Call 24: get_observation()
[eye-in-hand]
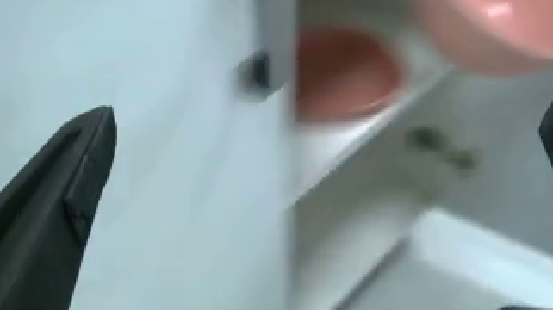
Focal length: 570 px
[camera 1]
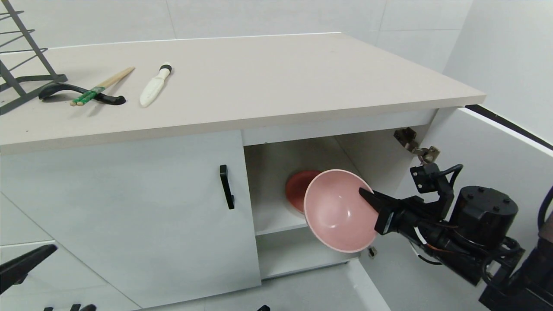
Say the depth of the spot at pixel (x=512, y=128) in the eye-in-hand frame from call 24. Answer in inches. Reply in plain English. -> Approximately 29.6 in.
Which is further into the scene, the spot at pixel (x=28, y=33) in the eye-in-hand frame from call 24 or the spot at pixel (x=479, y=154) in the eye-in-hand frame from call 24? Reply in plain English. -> Looks like the spot at pixel (x=479, y=154) in the eye-in-hand frame from call 24.
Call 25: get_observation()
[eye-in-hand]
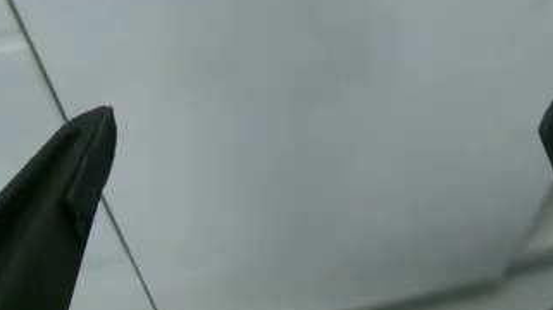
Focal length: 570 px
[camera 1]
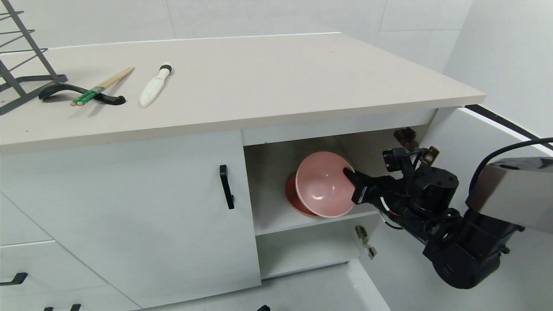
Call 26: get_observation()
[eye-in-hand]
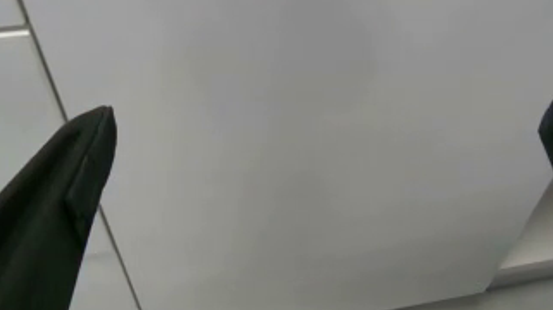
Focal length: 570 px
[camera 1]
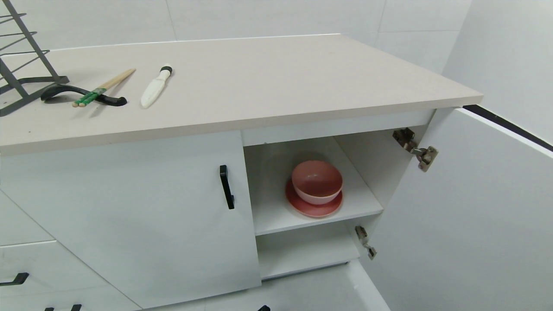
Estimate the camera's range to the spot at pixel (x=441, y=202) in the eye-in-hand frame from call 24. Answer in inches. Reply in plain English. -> 35.2 in from the camera.
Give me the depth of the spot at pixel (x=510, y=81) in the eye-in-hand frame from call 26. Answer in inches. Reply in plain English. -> 15.5 in from the camera.
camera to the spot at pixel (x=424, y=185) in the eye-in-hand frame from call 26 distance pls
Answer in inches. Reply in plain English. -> 18.4 in or so.
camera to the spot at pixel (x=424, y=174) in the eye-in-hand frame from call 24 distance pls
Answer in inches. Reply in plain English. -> Approximately 34.9 in.
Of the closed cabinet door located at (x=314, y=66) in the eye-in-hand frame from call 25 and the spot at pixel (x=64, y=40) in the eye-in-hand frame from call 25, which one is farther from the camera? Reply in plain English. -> The closed cabinet door located at (x=314, y=66) in the eye-in-hand frame from call 25.
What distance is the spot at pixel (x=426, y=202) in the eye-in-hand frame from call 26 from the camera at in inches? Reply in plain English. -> 19.3 in.
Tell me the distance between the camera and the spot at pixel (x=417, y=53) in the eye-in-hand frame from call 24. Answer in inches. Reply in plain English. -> It's 27.4 in away.
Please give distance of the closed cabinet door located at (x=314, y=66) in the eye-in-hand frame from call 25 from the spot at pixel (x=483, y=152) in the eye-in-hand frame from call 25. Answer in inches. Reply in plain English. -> It's about 7.5 in.
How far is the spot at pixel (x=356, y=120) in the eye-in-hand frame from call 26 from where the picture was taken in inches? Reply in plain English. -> About 15.4 in.
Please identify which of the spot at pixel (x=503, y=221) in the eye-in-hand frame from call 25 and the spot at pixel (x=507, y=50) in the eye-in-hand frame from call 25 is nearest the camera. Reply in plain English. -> The nearer one is the spot at pixel (x=507, y=50) in the eye-in-hand frame from call 25.
